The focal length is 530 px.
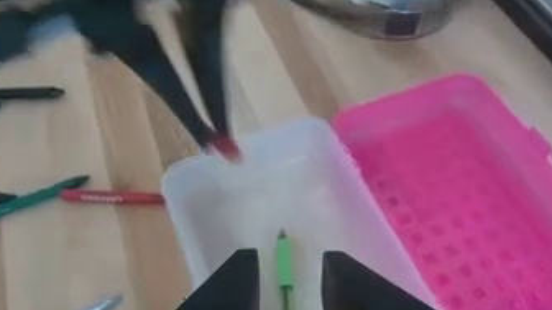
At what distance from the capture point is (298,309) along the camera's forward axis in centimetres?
35.4

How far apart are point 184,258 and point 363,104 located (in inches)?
7.12

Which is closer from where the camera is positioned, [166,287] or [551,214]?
[166,287]

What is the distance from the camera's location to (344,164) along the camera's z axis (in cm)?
38.6

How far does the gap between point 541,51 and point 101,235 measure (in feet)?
1.377

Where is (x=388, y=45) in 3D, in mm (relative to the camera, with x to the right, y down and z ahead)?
(104, -102, 512)

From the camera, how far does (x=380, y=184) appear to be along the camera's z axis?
41.5 cm

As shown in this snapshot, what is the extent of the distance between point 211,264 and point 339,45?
25.2 centimetres

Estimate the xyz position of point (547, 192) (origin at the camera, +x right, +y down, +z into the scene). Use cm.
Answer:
(19.7, 2.8, 40.0)

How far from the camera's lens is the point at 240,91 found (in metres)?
0.478

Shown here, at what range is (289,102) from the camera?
47.0cm

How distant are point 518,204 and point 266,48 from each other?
0.255 metres

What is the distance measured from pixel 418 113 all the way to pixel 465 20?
0.146 metres

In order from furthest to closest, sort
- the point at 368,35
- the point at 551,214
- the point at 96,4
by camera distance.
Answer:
the point at 368,35
the point at 551,214
the point at 96,4

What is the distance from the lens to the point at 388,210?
401mm

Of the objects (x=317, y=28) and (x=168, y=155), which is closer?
(x=168, y=155)

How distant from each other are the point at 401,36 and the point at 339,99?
9.5 centimetres

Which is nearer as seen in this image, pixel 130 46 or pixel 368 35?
pixel 130 46

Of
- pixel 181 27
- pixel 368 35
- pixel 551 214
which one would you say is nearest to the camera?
pixel 181 27

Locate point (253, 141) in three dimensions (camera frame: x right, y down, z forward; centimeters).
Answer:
(-1.7, -0.9, 39.6)

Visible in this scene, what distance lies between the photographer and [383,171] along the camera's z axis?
1.386 feet

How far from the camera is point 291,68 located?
49.5 cm

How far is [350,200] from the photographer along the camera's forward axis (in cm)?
38.7
